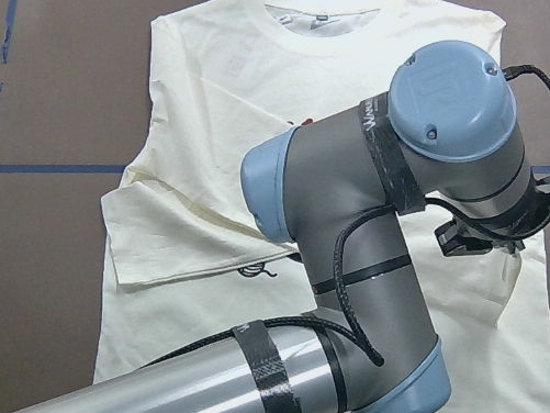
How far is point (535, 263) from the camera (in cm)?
85.5
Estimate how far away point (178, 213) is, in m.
0.854
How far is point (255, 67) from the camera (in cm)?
94.1
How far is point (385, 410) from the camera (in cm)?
52.1
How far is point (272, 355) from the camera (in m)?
0.498
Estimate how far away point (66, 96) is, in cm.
93.2
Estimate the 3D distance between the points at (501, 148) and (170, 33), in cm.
57.2
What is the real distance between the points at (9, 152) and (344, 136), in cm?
55.1
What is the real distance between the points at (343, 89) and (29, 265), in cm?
41.7
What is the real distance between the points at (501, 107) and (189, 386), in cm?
26.2
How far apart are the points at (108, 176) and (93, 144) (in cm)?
4.5
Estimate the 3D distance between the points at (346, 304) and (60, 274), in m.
0.458
